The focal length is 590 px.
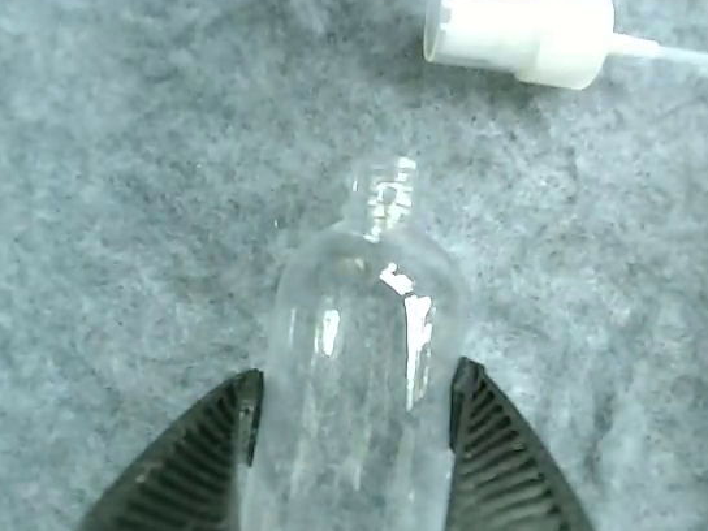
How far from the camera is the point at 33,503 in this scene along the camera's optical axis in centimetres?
13.7

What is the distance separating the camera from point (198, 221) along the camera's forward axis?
14.6 centimetres

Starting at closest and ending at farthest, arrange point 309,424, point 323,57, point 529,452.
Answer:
point 529,452 < point 309,424 < point 323,57

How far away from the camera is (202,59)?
15.2cm

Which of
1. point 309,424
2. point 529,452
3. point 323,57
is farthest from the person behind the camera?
point 323,57

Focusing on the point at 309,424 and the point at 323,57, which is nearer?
the point at 309,424

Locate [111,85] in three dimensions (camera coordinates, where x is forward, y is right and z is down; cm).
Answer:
(14.9, -6.0, -4.5)

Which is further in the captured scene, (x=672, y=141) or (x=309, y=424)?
(x=672, y=141)

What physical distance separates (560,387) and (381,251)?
5.8cm

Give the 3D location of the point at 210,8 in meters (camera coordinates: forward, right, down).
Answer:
(0.153, -0.037, -0.066)

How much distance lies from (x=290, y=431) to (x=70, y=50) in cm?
10.9

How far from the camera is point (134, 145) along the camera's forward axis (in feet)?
0.485

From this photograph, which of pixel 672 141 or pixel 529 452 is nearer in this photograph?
pixel 529 452

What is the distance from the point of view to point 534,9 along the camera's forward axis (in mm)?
143

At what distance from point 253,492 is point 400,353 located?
1.79 inches

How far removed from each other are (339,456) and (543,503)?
0.056 meters

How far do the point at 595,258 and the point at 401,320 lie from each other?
2.22 inches

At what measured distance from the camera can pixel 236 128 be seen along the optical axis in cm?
15.0

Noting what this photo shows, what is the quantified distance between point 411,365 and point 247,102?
78 millimetres

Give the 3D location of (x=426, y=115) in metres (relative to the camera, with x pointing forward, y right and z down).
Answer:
(0.154, 0.019, -0.039)

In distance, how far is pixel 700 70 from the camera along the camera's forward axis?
0.161 metres

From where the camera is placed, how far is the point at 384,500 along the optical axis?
133 millimetres

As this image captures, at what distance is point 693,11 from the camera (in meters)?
0.163
